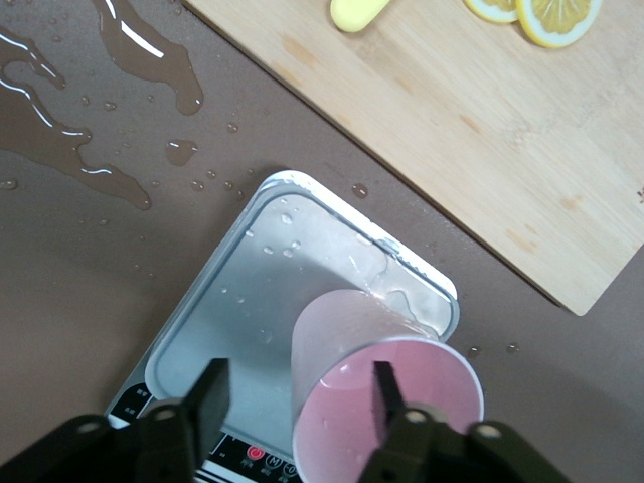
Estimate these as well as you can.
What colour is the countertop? The countertop is a greyish brown.
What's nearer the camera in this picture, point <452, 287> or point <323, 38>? Point <323, 38> is in front.
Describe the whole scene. A wrist camera looks down at a wet counter with puddles and scattered drops of liquid. A cup stands on a kitchen scale between two dark gripper fingers, and a wooden board with citrus slices lies at the upper right.
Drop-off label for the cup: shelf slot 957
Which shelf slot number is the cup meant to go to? Slot 957
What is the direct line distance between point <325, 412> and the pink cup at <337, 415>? Somewhere around 9 mm.
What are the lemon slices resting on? The lemon slices are on the wooden cutting board.
